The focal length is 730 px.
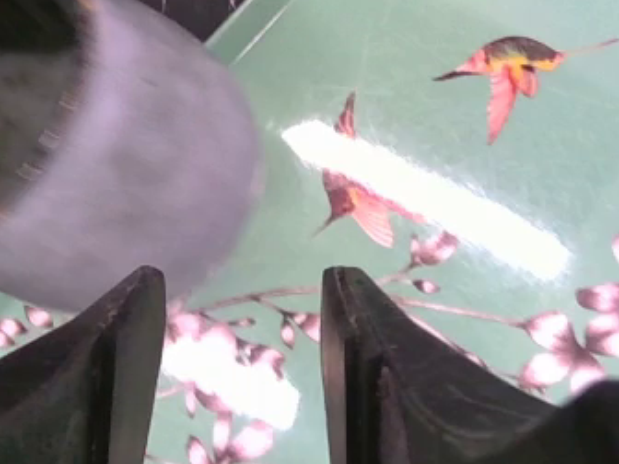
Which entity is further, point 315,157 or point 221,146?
point 315,157

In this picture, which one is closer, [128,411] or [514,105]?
[128,411]

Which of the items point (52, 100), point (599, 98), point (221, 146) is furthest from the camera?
point (599, 98)

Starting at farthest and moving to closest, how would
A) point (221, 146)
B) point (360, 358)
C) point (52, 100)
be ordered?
point (52, 100) → point (221, 146) → point (360, 358)

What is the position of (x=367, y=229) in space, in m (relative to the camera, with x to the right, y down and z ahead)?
(0.027, -0.002, 0.342)

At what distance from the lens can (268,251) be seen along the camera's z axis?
0.34 meters

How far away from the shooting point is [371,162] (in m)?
0.34

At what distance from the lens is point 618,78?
0.33 meters

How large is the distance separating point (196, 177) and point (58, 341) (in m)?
0.10

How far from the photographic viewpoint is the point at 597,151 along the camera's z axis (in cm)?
33.6

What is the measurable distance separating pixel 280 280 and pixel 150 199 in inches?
6.52

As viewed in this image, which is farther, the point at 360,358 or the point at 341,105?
the point at 341,105

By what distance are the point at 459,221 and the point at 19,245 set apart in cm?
21.5

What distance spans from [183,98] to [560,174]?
0.21m

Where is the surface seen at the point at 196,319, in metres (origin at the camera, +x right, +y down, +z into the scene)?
(-0.054, 0.042, 0.348)

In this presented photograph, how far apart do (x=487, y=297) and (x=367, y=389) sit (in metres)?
0.26

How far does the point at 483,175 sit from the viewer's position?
0.34 m

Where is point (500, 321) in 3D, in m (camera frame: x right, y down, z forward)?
(0.088, 0.041, 0.340)

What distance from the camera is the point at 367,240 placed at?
34.2cm

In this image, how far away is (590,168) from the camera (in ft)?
1.10

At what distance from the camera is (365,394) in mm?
88

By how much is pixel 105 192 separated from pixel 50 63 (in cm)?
6.9

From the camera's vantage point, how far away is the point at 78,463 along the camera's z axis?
77 mm
